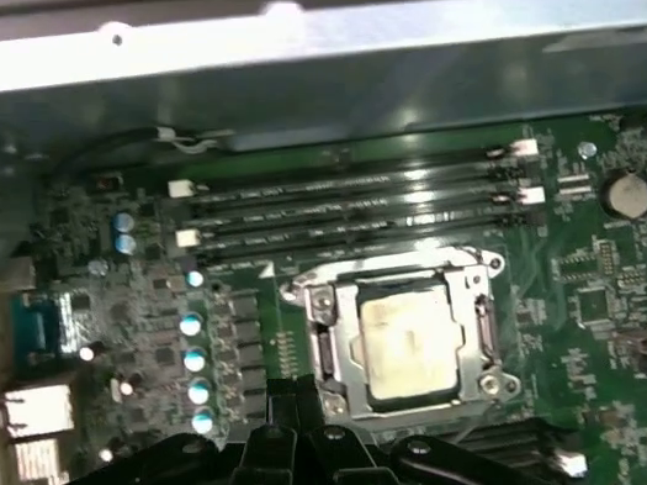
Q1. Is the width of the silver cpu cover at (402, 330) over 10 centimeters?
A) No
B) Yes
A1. A) No

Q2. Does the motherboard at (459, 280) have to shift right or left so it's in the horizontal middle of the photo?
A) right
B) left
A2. B) left

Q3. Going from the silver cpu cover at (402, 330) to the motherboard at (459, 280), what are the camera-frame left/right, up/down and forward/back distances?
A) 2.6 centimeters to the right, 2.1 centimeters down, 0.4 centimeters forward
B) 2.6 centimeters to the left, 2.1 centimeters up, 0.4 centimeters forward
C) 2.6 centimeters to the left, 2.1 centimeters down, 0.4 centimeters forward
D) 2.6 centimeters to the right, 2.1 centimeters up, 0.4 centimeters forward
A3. D) 2.6 centimeters to the right, 2.1 centimeters up, 0.4 centimeters forward

